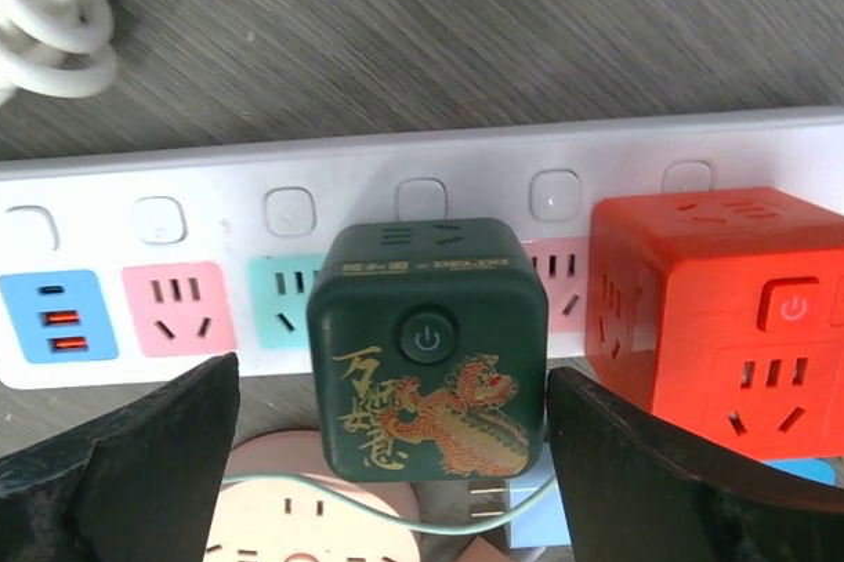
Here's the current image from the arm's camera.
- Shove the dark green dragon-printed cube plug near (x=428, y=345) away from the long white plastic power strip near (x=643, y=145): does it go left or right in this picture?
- Left.
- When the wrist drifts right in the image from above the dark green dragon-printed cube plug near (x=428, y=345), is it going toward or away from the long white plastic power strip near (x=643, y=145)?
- Toward.
